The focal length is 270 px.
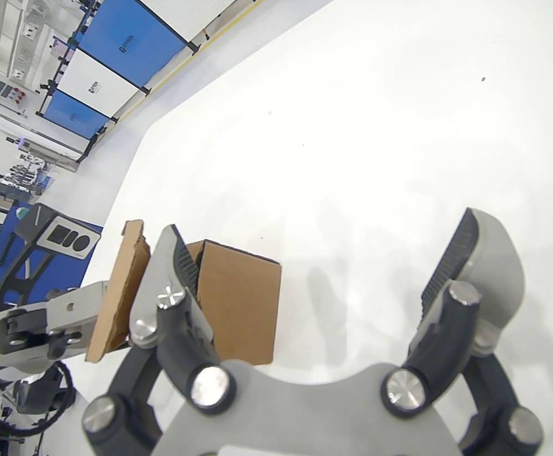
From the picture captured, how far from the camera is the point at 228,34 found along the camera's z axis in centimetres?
299.4

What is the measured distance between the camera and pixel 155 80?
425.9 centimetres

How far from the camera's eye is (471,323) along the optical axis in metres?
0.067

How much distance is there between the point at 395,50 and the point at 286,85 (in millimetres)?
157

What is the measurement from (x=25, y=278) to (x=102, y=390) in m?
0.202

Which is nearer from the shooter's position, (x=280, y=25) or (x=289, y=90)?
(x=289, y=90)

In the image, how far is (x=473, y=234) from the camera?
0.274 ft

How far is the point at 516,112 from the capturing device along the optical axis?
156mm

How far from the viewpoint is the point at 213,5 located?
120.07 inches

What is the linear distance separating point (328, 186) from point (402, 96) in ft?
0.343

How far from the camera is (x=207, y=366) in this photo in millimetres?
67

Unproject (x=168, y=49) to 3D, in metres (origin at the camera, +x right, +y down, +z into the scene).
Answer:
(-1.514, -2.502, 3.704)

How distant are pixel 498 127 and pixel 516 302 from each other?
0.491ft

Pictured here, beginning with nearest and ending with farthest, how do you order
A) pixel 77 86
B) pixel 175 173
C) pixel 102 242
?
pixel 175 173
pixel 102 242
pixel 77 86

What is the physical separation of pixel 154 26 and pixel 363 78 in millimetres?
4300

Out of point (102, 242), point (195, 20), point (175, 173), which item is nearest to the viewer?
point (175, 173)

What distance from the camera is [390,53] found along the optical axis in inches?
9.97

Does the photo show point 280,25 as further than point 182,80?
No

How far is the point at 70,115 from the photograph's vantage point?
464.6cm

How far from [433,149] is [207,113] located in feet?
1.454

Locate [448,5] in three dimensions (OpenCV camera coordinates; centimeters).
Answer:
(16.6, -21.4, 22.2)

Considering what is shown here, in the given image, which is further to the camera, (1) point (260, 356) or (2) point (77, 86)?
(2) point (77, 86)

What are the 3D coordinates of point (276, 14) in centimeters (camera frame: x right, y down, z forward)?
(0.4, -196.9, 232.2)
